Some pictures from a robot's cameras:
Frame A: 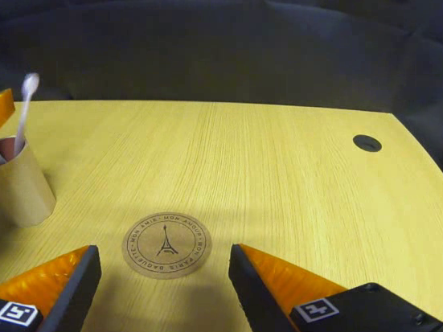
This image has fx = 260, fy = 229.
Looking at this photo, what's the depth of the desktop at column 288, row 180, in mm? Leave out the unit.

333

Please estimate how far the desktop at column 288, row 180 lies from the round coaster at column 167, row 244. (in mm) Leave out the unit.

177

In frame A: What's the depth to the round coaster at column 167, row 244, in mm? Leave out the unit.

252

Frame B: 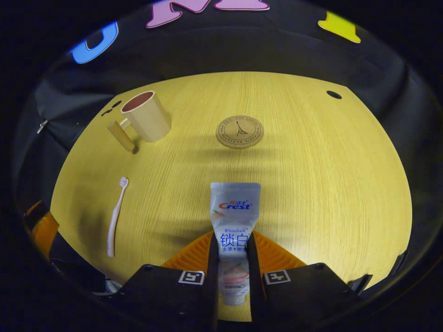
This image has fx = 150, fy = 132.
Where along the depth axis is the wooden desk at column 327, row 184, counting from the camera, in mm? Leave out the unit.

202

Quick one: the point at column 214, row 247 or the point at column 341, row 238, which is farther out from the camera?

point at column 341, row 238

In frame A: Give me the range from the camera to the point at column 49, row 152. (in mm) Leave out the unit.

365

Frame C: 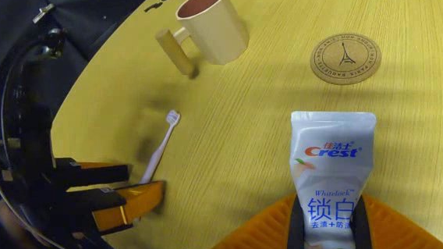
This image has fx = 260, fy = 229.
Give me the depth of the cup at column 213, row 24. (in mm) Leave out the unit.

325

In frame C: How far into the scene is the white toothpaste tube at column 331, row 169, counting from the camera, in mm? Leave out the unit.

123

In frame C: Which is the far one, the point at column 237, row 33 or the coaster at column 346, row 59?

point at column 237, row 33

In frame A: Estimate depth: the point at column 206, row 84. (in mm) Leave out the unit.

486

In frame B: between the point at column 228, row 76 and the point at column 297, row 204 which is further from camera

point at column 228, row 76

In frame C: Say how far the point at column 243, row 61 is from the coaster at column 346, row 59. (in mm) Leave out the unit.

154

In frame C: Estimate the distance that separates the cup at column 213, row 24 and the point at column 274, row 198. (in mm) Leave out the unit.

260

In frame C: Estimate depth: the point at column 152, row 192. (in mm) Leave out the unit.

302

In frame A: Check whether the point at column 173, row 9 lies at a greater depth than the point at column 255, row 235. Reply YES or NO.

YES

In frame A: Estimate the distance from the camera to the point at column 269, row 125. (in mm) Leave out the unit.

445

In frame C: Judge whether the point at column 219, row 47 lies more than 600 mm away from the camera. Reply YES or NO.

NO

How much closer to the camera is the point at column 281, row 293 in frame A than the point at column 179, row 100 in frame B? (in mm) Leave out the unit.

291

